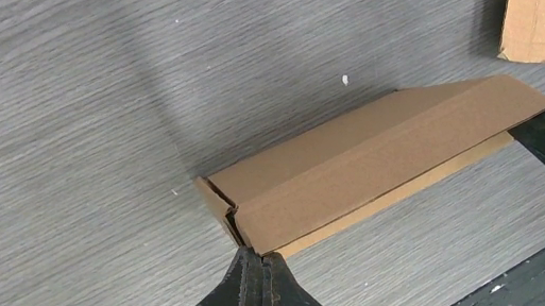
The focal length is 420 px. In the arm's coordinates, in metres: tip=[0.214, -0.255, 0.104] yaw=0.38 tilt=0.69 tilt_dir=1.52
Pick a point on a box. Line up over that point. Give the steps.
Box: at (294, 194)
Going straight down, the gripper lands at: (210, 201)
Gap right in the image ≈ 0.011 m
Gap up in the image ≈ 0.022 m
Image right, in the arm's axes = (cos(yaw), sin(yaw)) = (cos(0.38), sin(0.38)) = (0.929, 0.371)
Image up, in the arm's axes = (-sin(yaw), cos(yaw)) = (-0.371, 0.929)
Move = gap right · image right + gap up · image up = 0.011 · (0.929, 0.371) + 0.022 · (-0.371, 0.929) = (0.002, 0.025) m
Target = tip + move = (0.214, -0.255) + (0.002, 0.025) = (0.216, -0.230) m
Length of the move = √(0.002² + 0.025²) = 0.025 m
Already lined up (within 0.02 m)? 0.025 ≥ 0.02, so no
